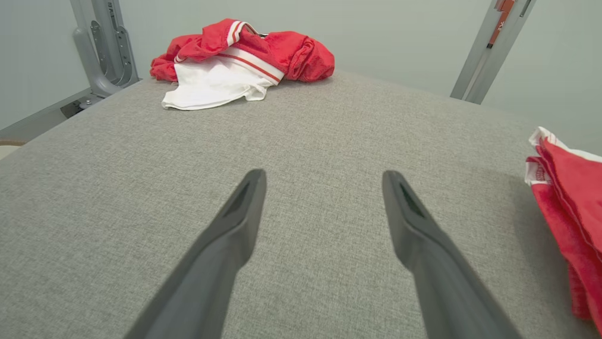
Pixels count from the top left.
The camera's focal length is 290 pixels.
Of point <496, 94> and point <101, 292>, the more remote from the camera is point <496, 94>.
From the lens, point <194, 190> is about 229 mm away.
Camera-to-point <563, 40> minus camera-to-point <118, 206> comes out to 356 mm.
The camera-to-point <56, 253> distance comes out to 186 mm.
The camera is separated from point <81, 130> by 284 mm.
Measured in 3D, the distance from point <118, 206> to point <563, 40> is 838 mm.
